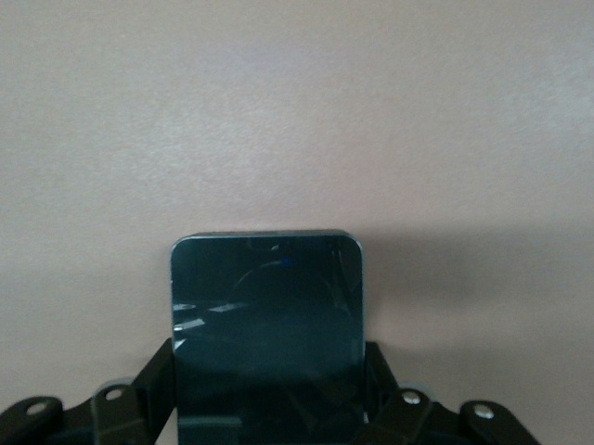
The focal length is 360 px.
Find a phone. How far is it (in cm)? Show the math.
Location: (266, 305)
Opposite edges: (172, 340), (363, 336)
Size in the image = √((363 − 172)² + (340 − 336)²) = 191 px
Real size ≈ 7.2 cm
Distance = focal length × real size / size in the image = 360 × 7.2 / 191 = 13.6 cm
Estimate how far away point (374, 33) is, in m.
0.143
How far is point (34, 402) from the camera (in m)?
0.105
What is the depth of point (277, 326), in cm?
13.6
